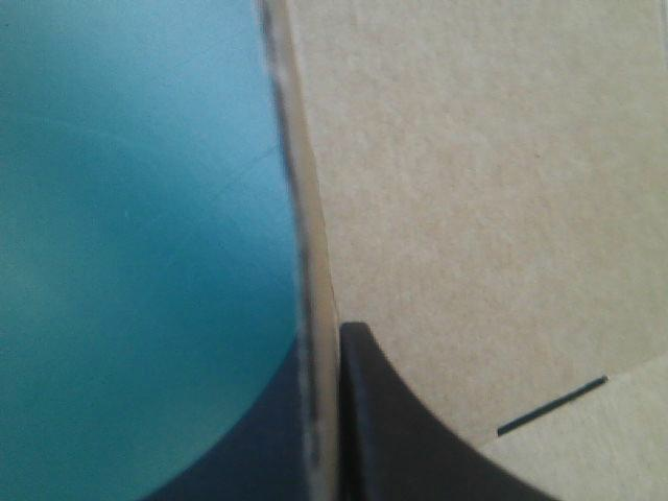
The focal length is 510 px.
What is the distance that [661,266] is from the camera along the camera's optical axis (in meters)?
0.23

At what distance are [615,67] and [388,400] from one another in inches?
8.50

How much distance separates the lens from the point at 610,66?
234mm

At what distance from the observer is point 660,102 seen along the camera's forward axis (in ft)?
0.76

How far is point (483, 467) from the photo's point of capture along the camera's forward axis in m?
0.06

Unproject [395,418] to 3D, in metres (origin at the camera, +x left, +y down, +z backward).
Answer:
(-0.010, 0.029, -0.078)

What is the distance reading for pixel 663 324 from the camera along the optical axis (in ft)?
0.73

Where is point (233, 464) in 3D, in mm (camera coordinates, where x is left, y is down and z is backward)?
(12, 31, -66)

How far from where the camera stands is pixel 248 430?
7.5 cm

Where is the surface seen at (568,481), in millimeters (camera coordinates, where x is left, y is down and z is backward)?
(-101, 109, -221)

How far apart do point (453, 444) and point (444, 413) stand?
161 mm

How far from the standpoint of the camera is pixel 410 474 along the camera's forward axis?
63mm

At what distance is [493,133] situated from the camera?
233 mm

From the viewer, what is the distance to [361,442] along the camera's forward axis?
0.236 feet

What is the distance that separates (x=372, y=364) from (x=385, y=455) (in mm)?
27
